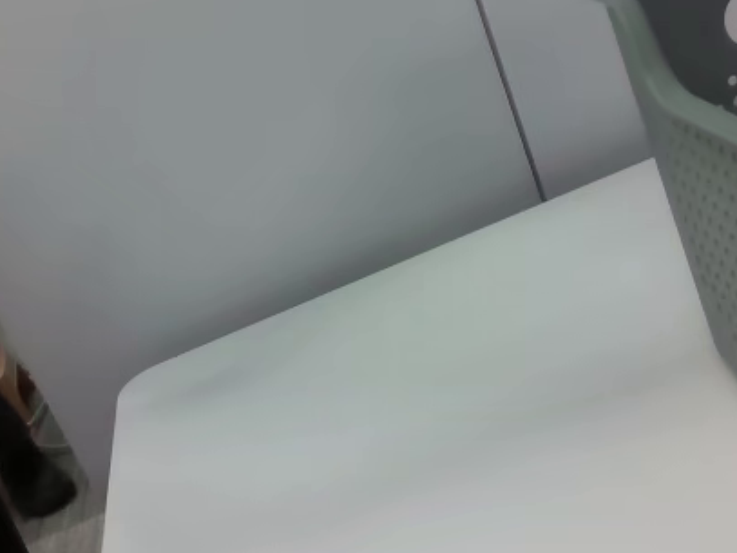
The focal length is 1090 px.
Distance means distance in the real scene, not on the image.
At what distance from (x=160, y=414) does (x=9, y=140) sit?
0.695ft

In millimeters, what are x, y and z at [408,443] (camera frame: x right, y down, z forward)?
(20, 85, 563)

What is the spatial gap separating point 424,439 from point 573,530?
113 millimetres

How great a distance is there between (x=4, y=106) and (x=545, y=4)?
37.0 centimetres

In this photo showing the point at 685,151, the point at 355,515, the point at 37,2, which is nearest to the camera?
the point at 685,151

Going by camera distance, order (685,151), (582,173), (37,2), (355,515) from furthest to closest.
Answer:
(582,173) > (37,2) > (355,515) > (685,151)

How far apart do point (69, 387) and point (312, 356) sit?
0.724ft

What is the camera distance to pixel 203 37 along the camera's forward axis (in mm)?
719

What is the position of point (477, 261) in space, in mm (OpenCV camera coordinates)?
(70, -9, 715)

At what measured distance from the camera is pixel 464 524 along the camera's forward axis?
1.619 ft

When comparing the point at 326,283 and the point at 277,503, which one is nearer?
the point at 277,503

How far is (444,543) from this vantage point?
487mm

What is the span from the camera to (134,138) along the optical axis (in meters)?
0.738

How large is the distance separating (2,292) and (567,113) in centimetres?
41.9

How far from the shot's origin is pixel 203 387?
2.302 ft

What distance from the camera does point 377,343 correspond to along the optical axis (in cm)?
66.7

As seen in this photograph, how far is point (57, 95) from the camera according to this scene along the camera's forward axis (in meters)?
0.718

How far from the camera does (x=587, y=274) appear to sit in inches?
25.48

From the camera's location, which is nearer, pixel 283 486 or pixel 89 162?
pixel 283 486

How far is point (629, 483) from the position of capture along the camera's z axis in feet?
1.572

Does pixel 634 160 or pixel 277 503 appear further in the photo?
pixel 634 160

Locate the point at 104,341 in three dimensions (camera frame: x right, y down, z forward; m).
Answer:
(-0.192, 0.048, 0.791)
